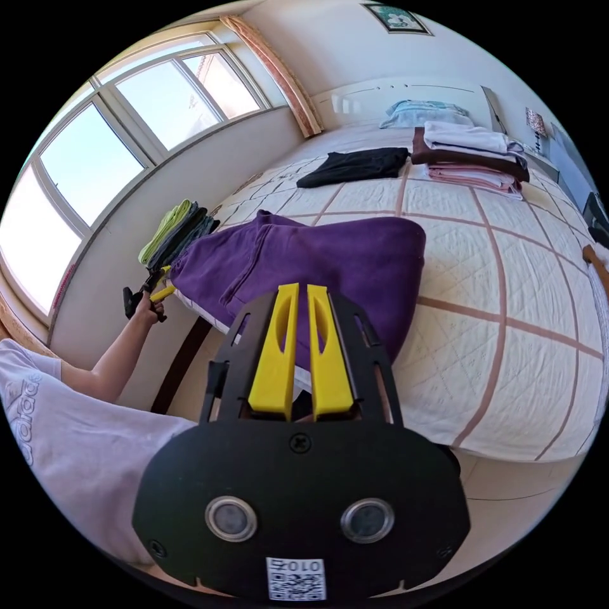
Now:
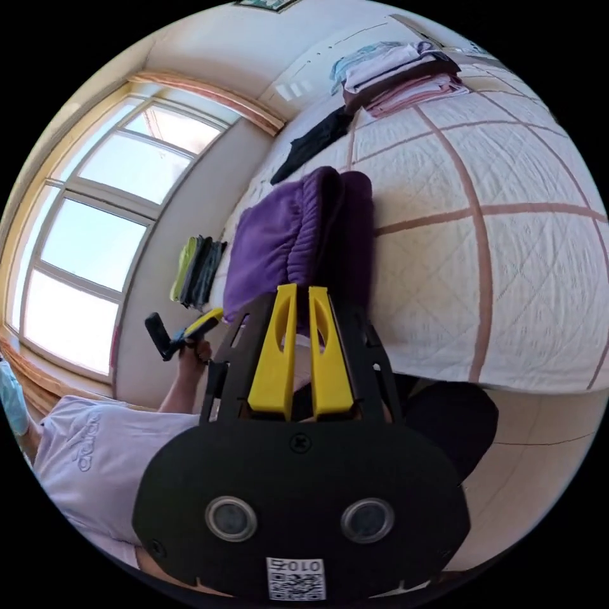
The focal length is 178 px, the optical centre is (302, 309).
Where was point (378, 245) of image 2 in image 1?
[418, 313]
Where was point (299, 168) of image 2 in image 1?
[333, 184]
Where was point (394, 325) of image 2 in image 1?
[414, 393]
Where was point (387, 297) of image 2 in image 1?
[416, 366]
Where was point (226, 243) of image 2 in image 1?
[218, 222]
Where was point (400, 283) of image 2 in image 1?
[431, 358]
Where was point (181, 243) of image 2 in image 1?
[173, 202]
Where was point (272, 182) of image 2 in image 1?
[298, 184]
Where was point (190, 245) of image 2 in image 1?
[181, 209]
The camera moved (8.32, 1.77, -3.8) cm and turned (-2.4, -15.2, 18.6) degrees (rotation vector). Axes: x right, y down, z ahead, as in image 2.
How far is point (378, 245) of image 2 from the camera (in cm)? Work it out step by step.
Same point in image 1: (418, 313)
Lens distortion: too large to triangulate
Depth by eye ≈ 17.0 cm
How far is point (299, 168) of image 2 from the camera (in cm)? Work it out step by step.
Same point in image 1: (333, 184)
Lens distortion: too large to triangulate
Depth by eye ≈ 41.9 cm
